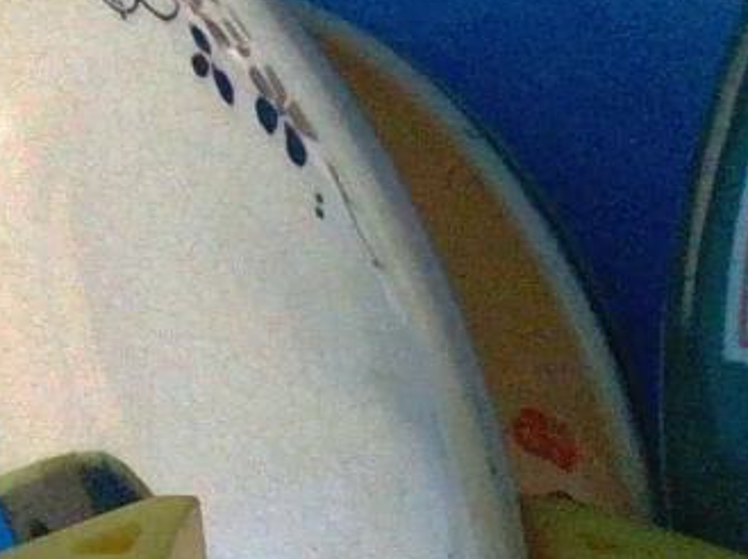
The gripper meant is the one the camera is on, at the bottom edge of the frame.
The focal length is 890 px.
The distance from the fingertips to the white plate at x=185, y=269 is 7 cm.
